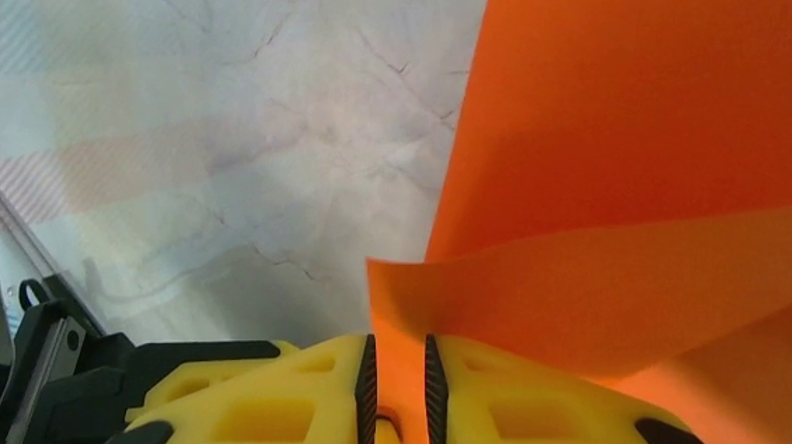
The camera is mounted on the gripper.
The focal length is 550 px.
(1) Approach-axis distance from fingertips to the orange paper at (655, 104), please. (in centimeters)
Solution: 1.0 cm
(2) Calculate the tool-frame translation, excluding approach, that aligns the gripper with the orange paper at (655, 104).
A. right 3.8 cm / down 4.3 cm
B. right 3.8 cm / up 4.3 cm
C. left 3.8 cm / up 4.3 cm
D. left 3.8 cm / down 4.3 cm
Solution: B
